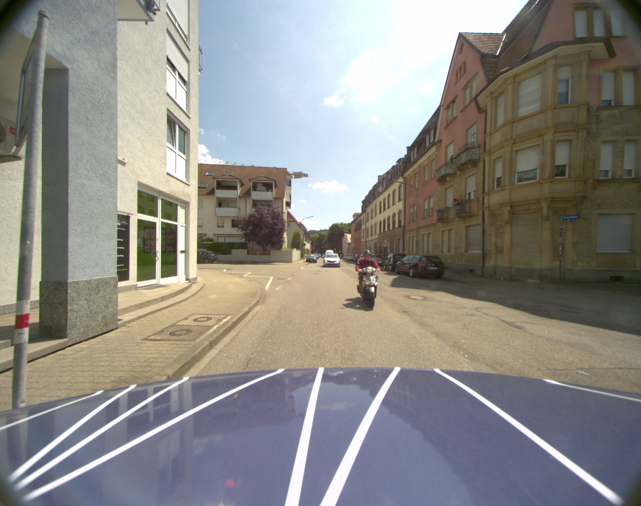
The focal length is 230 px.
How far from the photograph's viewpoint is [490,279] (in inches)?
510

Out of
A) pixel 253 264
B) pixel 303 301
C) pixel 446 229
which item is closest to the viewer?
pixel 303 301

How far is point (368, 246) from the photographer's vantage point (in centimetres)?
4915

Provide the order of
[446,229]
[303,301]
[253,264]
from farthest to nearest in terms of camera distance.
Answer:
[253,264] → [446,229] → [303,301]

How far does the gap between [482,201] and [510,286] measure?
19.2ft

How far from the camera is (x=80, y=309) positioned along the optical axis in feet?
11.1

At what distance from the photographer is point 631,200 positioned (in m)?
10.3

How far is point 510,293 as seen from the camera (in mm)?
9222

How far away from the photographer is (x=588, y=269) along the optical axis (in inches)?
418

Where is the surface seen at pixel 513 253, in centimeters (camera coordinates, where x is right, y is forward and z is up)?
(1004, 1177, 9)

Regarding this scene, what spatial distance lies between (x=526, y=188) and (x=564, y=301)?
612 cm

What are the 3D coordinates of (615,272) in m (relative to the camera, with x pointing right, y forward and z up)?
(13.60, 10.43, -0.80)

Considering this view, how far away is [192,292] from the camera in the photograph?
26.0 feet

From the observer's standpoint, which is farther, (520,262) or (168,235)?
(520,262)

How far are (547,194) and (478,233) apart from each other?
14.2 feet

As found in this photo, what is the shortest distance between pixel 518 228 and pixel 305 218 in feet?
119

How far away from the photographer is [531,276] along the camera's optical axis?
11.2 meters

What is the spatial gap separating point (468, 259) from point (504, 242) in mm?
3108

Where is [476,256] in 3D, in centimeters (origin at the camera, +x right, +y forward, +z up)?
(992, 1438, -7)

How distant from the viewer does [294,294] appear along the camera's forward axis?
8720mm

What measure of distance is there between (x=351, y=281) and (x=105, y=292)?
32.6ft

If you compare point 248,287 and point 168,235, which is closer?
point 168,235

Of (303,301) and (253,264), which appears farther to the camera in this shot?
(253,264)
